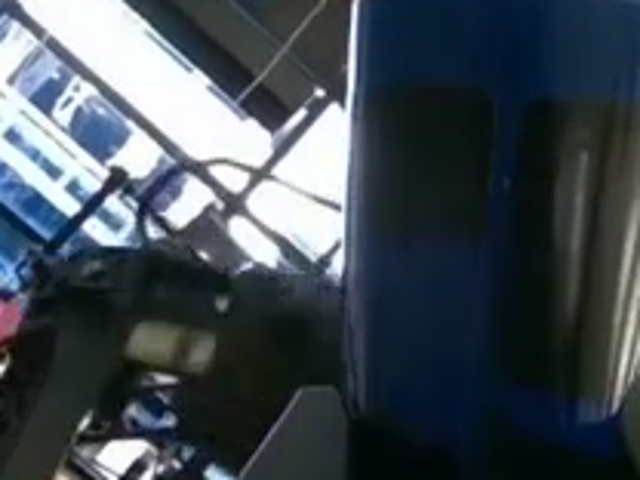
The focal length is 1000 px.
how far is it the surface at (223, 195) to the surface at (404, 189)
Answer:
Best guess: 388.0 centimeters.
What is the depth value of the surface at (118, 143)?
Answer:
Its depth is about 397.9 centimeters.
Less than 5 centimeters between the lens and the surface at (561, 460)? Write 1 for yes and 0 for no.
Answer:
0
